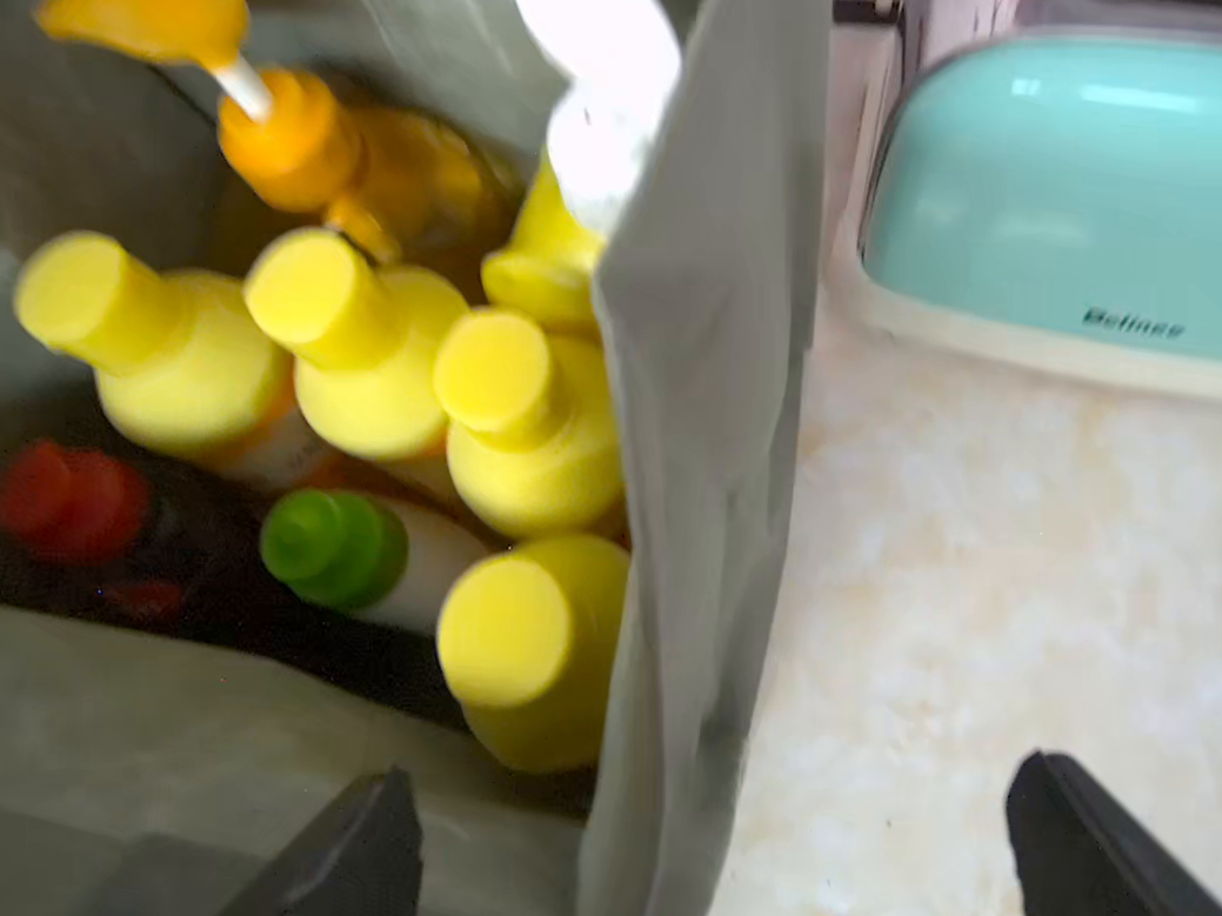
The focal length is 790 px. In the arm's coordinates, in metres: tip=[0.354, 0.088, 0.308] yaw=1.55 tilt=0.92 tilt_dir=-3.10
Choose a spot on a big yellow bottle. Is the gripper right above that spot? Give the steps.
Big yellow bottle: pixel (535, 606)
Where the gripper would land: (769, 785)
Gap right in the picture: about -0.045 m
Gap up in the picture: about 0.033 m
Picture right, in the arm's axes = (cos(yaw), sin(yaw)) = (cos(1.55), sin(1.55)) = (0.021, 1.000)
Picture up, in the arm's axes = (-sin(yaw), cos(yaw)) = (-1.000, 0.021)
Move = gap right * picture right + gap up * picture up = -0.045 * (0.021, 1.000) + 0.033 * (-1.000, 0.021) = (-0.034, -0.044) m
New position = tip + move = (0.354, 0.088) + (-0.034, -0.044) = (0.320, 0.044) m
Length of the move = sqrt((-0.034)^2 + (-0.044)^2) = 0.056 m
Lined up (within 0.02 m)? 0.056 >= 0.02, so no
